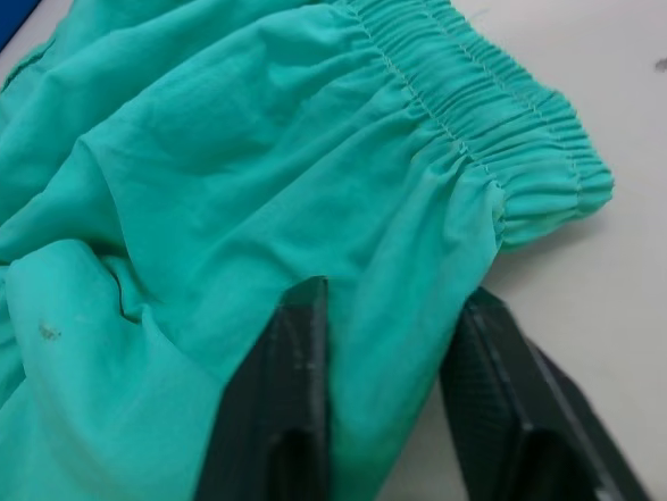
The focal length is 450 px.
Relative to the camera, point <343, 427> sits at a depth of 7.1 cm.
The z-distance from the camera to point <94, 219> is 12.8 cm.
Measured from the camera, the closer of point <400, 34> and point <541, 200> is point <541, 200>.
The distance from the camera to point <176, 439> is 8.3 cm.
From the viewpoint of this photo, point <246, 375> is 6.8 cm away.
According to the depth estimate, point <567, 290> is 9.8 cm from the camera.
